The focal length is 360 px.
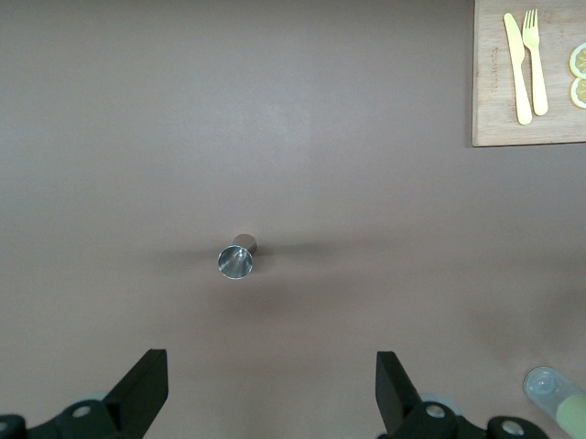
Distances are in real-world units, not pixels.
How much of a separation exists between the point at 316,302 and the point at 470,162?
35.4cm

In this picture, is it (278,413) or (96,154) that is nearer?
(96,154)

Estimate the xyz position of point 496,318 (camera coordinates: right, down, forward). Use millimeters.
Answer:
(366, 174, 642)

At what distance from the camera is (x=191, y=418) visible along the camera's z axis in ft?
2.119

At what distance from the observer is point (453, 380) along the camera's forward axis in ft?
2.159

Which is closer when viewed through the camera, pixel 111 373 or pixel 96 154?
pixel 96 154

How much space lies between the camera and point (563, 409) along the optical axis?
1.908 ft

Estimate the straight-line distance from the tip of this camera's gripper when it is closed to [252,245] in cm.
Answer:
41.4

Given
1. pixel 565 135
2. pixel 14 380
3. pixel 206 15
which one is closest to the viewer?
pixel 206 15

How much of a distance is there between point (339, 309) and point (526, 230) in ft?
1.175

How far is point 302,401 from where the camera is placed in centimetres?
65.1

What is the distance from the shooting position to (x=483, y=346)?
0.650 metres

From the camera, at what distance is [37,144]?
558 millimetres

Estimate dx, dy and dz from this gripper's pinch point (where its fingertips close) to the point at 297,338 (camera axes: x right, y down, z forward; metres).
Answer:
(0.012, 0.144, 0.467)

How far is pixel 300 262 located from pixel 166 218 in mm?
237

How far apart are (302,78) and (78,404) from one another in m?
0.543

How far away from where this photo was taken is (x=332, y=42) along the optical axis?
1.821 feet

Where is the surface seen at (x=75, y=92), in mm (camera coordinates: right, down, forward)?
(-344, -204, 548)

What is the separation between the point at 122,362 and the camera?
2.042 feet

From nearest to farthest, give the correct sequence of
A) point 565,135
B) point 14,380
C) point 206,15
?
point 206,15
point 565,135
point 14,380

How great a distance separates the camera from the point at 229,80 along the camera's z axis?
0.557 m

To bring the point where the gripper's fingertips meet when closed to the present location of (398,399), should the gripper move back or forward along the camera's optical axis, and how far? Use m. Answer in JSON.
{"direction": "back", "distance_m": 0.049}

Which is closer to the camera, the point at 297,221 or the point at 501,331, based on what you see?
the point at 297,221

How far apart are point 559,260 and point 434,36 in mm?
449

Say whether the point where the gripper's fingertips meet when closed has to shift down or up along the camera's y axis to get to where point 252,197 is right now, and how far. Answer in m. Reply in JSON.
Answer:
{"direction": "up", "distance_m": 0.106}

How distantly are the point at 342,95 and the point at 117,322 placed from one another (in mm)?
540

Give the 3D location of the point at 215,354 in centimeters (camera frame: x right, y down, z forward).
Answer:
(-14.3, 23.3, 62.8)
